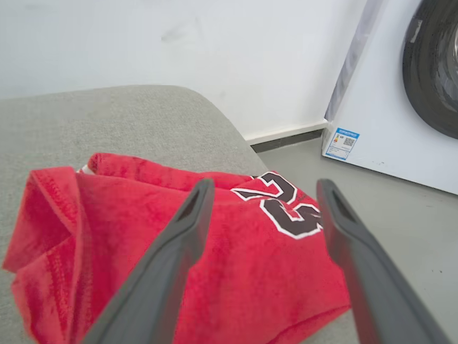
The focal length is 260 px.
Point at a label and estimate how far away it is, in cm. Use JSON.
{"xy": [344, 139], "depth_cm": 80.3}
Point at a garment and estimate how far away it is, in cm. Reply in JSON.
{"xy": [83, 253], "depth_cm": 11.6}
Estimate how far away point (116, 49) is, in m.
0.466
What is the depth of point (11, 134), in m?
0.249
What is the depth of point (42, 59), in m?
0.420
